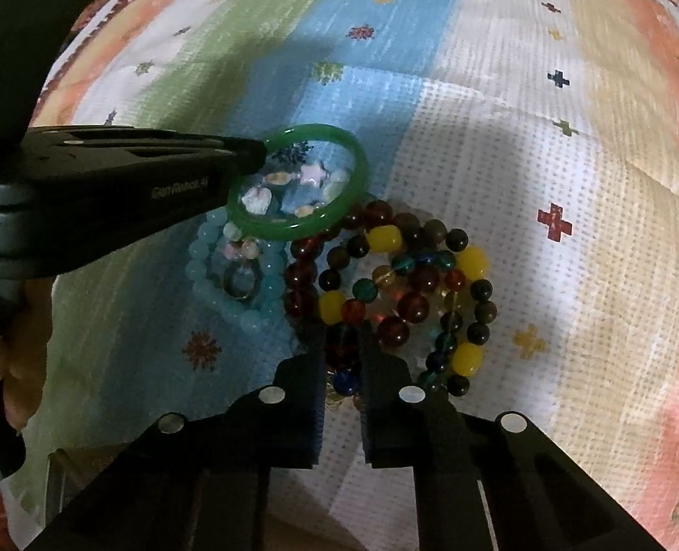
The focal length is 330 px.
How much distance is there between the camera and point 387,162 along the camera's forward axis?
0.151 meters

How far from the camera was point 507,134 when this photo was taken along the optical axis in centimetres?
14.2

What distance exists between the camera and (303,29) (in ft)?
0.632

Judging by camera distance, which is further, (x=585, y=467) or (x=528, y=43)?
(x=528, y=43)

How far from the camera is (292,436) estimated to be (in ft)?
0.226

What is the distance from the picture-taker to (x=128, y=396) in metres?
0.147

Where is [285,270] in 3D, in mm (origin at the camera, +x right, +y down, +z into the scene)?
(-25, -2, 149)

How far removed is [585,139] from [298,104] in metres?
0.170

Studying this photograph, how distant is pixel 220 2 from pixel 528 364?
38.9cm

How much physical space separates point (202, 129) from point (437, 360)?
0.622 feet

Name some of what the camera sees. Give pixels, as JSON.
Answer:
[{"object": "bangle", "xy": [348, 203]}, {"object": "light blue bead bracelet", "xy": [221, 280]}]

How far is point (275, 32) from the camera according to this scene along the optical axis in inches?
7.76

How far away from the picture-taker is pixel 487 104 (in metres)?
0.149

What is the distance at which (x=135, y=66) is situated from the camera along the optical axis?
221mm

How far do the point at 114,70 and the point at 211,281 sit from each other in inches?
11.33

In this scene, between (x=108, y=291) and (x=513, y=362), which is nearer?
(x=513, y=362)

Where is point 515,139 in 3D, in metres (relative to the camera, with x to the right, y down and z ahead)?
(0.091, -0.069, 0.140)

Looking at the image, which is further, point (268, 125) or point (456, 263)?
point (268, 125)
